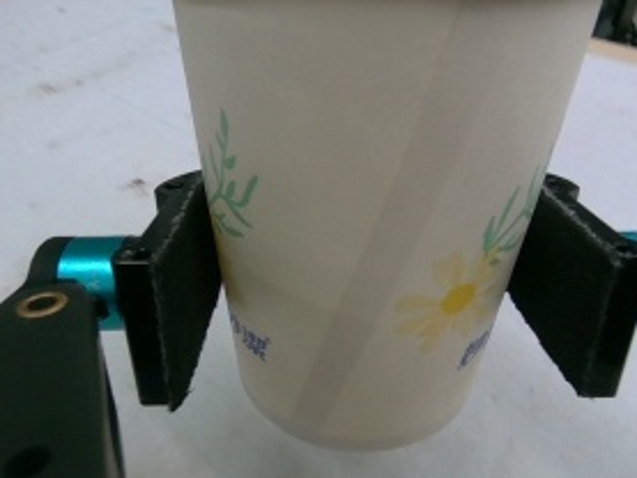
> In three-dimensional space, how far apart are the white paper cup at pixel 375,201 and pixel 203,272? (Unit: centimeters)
Around 4 centimeters, point to point.
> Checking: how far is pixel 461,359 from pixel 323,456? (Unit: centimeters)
My estimate is 6 centimeters.
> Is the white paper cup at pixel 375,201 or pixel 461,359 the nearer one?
The white paper cup at pixel 375,201, by the look of it.
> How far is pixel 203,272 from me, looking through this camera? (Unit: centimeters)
9 centimeters from the camera.
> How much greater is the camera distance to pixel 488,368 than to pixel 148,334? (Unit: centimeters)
8 centimeters behind.
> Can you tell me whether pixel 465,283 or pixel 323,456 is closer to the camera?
pixel 465,283
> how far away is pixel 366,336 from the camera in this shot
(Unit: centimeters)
Approximately 8 centimeters.
